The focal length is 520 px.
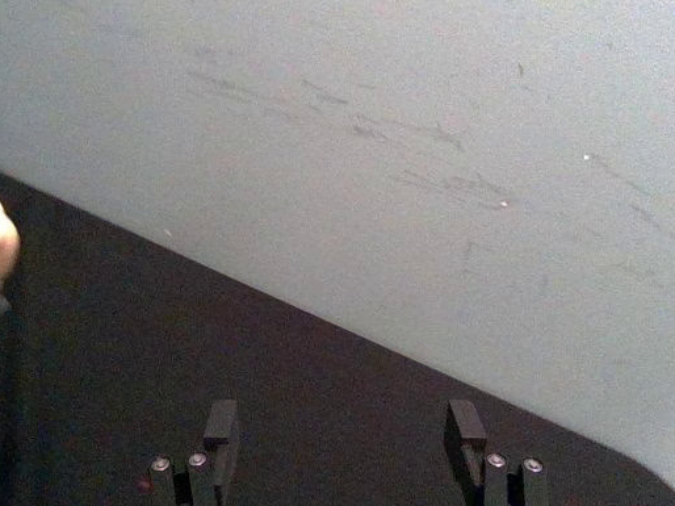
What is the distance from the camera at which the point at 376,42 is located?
1.212 feet

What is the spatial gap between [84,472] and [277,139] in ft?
0.88

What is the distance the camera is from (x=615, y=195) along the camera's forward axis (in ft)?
1.19

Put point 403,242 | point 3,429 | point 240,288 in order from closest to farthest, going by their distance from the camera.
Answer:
point 3,429, point 403,242, point 240,288

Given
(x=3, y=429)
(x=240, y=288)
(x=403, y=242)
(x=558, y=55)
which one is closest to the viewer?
(x=3, y=429)

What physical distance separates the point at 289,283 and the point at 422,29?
0.23 m

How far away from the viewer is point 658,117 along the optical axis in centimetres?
34.0

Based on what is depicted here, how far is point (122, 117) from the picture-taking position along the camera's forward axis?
444 millimetres

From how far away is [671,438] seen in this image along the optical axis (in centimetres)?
41.3

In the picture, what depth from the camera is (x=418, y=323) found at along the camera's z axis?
0.43 metres

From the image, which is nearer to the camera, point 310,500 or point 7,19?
point 310,500

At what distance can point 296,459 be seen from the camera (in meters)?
0.31

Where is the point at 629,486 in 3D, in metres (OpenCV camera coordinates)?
(0.212, 0.170, 0.380)

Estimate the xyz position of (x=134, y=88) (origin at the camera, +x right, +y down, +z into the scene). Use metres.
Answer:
(-0.172, -0.140, 0.431)

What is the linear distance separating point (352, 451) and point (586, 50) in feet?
0.98

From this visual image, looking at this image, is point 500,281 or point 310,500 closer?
point 310,500

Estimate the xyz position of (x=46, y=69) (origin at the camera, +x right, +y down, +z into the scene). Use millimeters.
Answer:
(-259, -164, 448)

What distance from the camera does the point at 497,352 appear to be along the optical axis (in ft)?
1.40

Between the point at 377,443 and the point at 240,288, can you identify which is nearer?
the point at 377,443

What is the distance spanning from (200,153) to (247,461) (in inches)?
10.06

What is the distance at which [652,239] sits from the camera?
0.37 metres

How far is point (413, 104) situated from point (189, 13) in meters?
0.19

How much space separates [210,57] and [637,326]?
1.266ft
